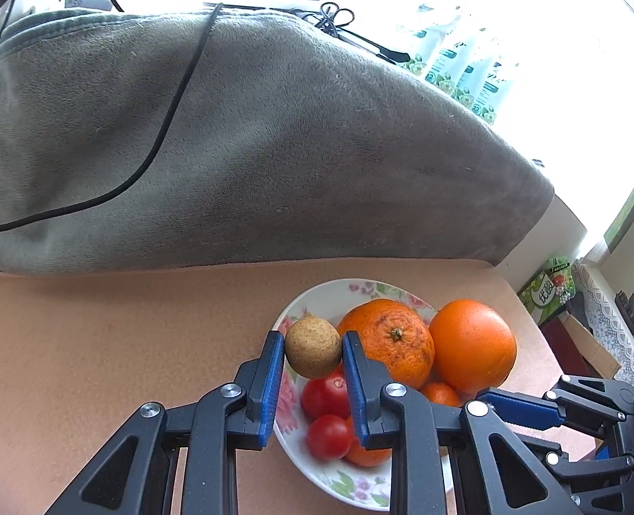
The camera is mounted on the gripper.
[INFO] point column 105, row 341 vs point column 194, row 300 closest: point column 105, row 341
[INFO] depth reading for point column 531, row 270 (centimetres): 57.0
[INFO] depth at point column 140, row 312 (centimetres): 16.2
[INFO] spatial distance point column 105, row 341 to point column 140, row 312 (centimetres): 3.5
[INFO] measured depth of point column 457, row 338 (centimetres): 15.9
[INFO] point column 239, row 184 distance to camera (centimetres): 14.8
